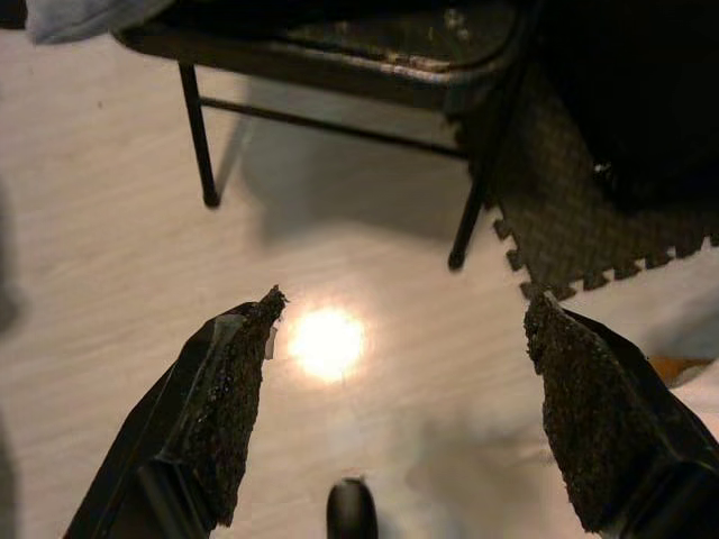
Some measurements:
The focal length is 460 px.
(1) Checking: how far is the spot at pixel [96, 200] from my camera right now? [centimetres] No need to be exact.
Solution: 81 cm
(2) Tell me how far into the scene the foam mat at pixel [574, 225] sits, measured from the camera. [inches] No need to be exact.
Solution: 31 in
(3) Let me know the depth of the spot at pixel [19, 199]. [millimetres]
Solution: 812 mm
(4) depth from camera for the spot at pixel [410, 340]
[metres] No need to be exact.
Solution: 0.72 m
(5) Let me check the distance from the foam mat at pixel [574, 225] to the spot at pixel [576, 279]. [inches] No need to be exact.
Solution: 4 in
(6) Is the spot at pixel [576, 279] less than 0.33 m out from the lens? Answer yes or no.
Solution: no
